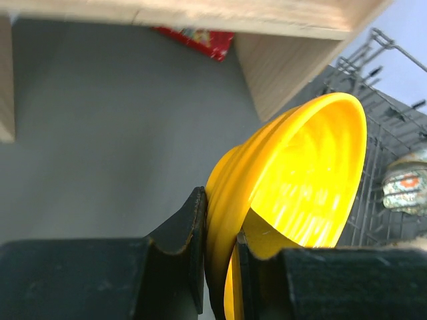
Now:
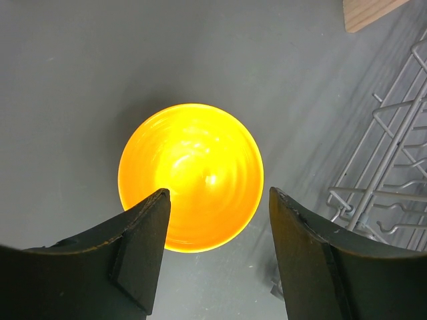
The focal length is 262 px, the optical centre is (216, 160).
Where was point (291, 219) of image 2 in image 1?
on the gripper
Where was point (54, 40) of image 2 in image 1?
[44, 163]
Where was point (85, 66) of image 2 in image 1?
[67, 177]
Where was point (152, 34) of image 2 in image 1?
[115, 148]
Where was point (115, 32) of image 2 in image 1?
[88, 151]
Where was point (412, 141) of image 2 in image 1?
hidden
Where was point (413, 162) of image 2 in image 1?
hidden
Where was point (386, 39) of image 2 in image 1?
hidden
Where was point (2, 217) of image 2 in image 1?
out of view
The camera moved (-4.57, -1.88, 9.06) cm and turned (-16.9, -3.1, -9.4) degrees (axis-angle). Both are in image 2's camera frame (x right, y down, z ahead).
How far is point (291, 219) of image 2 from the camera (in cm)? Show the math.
Same point in image 1: it moves with the camera, so can't triangulate
Depth by eye ~ 9.9 cm
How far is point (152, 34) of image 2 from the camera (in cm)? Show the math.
Same point in image 1: (115, 148)
Lens distortion: small
Without the rotation = (115, 148) rotated by (16.9, 3.1, 9.4) degrees = (135, 52)
Shift in y = 52 - 34 = 18 px
Pixels from centre = 52 - 160 = -108 px
Depth = (focal length * move down - pixels from centre * move ahead) / shift = (262 * (-1.88) - (-108) * 9.06) / 18 = (-492.56 - (-978.48)) / 18 = 485.92 / 18 = 27.0 cm
